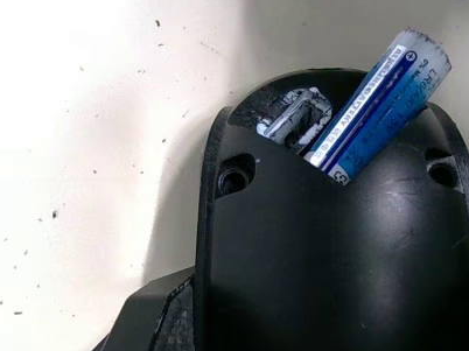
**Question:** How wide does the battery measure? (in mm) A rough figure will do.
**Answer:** From the image, the width of the battery is estimated at 12 mm.

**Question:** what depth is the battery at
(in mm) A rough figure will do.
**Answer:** The estimated depth of the battery from the camera is 93 mm.

